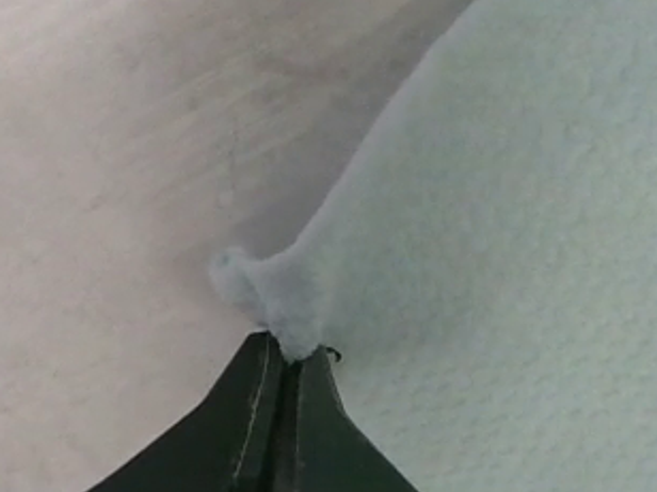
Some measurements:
### How far from point [626, 309] is point [570, 145] (cm)? No need to be exact. Digits only.
3

### how far away is point [308, 361] from point [227, 458]
(Unit: cm) No need to be exact. Digits only.
4

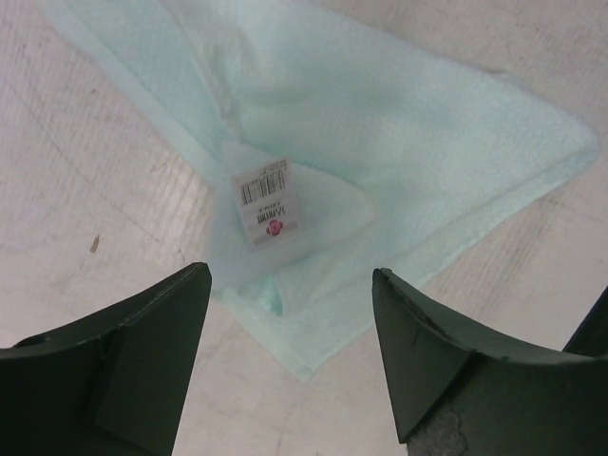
### How far from point [574, 110] is point [203, 283] (cm)? No need to be exact. Digits only.
25

### how far away is point [480, 240] from point [461, 72]
(Unit: cm) No need to be exact. Digits only.
11

